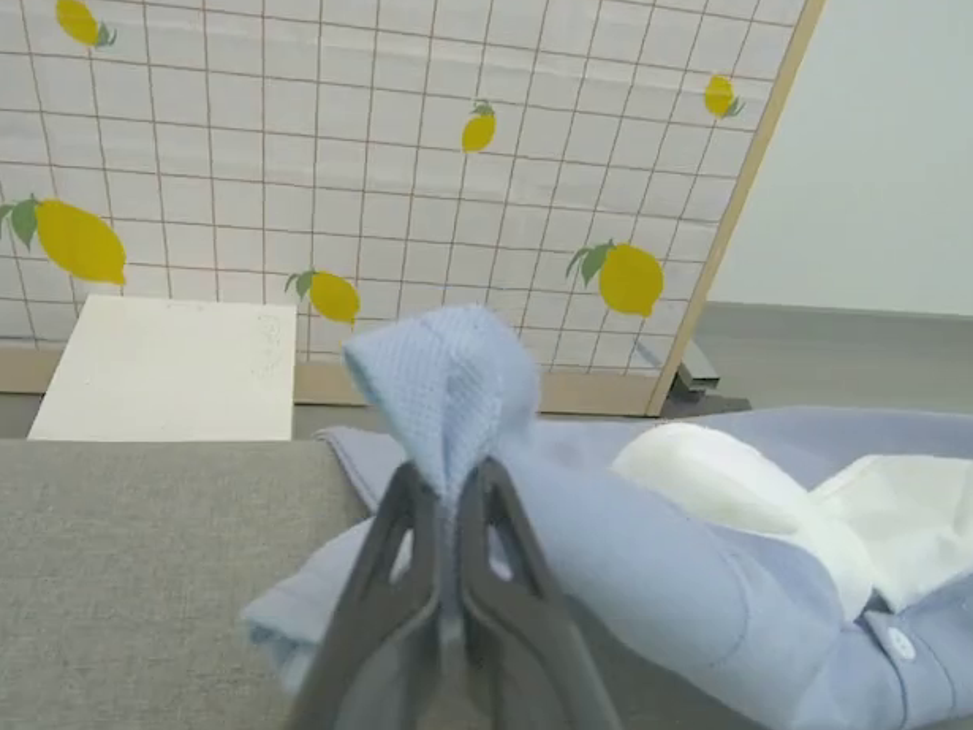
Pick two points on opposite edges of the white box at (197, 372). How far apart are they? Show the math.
Actual size ≈ 22.1 cm
Opposite edges: (58, 365), (293, 378)
Size in pixels = √((293 − 58)² + (378 − 365)²) = 235 px
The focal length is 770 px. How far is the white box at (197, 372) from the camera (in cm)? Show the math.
Distance from the camera = focal length × actual size / size in pixels = 770 × 22.1 / 235 = 72.4 cm
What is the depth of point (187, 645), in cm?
27.3
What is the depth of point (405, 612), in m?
0.080
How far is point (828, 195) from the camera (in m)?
1.045
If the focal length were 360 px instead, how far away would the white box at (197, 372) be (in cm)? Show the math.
Distance from the camera = focal length × actual size / size in pixels = 360 × 22.1 / 235 = 33.9 cm
